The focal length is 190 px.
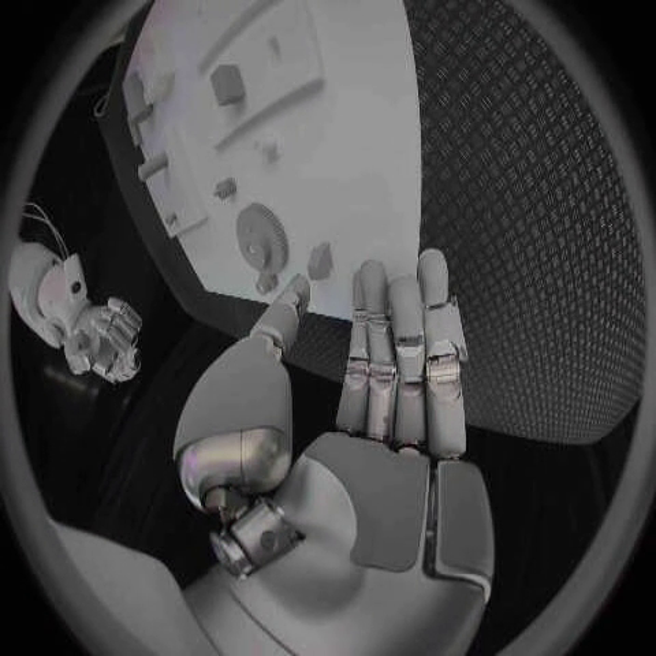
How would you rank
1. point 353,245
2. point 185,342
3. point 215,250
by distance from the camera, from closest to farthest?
1. point 353,245
2. point 215,250
3. point 185,342

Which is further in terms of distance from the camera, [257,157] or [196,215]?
[196,215]

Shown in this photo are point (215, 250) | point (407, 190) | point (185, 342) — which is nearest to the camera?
point (407, 190)

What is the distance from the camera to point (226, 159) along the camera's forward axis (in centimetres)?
12.8

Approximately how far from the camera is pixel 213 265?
25.4cm

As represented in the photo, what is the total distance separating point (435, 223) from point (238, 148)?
0.16 meters

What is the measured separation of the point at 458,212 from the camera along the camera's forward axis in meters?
0.09

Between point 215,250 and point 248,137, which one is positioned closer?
point 248,137

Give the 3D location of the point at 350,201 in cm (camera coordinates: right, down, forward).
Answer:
(1.4, -7.2, 11.9)

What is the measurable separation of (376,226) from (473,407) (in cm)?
21.6

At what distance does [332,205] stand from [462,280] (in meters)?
0.11

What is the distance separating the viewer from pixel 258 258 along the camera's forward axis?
16.7 cm

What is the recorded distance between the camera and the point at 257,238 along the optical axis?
0.510 feet

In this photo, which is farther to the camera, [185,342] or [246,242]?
[185,342]

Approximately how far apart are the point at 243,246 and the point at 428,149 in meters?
0.17

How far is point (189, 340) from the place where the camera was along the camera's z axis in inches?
40.01

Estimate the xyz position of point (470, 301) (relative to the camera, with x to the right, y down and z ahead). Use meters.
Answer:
(0.109, -0.017, 0.120)

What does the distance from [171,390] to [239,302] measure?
966mm

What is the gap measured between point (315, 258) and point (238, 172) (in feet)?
0.33

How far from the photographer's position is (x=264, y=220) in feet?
0.49

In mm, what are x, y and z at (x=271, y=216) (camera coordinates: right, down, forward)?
(-53, -80, 149)

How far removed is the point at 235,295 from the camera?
0.28 metres

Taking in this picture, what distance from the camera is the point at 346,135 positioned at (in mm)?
92
